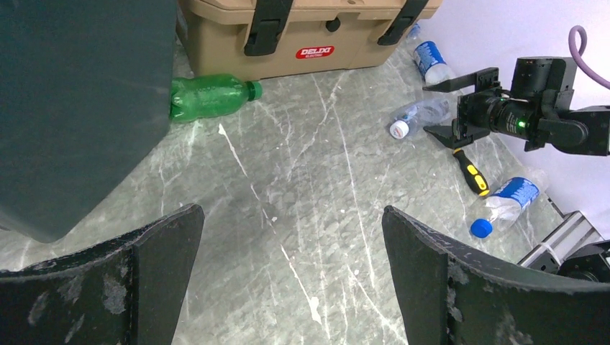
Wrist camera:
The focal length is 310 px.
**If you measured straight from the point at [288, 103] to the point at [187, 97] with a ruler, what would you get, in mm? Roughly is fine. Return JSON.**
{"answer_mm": 189}

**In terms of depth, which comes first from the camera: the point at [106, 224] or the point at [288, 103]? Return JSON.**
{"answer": "point at [106, 224]"}

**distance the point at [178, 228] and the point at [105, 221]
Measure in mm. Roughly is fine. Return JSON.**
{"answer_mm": 323}

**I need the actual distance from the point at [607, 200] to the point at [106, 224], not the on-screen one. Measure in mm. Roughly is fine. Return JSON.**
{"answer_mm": 909}

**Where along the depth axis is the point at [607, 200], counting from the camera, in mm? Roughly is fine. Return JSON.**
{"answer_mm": 638}

